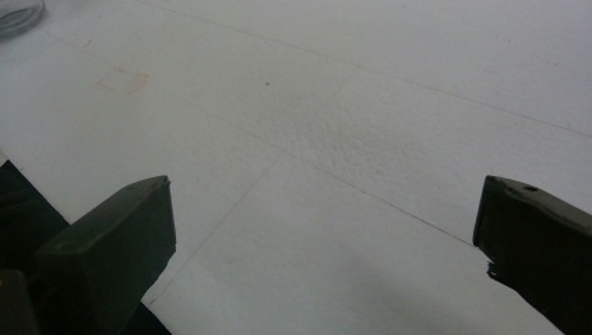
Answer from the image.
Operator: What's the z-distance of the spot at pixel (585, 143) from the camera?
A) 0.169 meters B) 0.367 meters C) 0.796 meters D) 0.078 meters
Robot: A)
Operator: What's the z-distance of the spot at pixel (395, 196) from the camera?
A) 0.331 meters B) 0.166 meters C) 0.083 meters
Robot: B)
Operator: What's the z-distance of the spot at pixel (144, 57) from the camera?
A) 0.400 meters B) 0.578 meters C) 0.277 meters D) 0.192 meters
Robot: C)
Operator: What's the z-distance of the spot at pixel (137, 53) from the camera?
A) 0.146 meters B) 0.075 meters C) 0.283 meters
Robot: C)
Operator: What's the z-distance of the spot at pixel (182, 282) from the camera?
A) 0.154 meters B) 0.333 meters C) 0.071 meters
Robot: A)
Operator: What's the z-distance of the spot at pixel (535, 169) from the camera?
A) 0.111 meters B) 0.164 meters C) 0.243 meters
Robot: B)
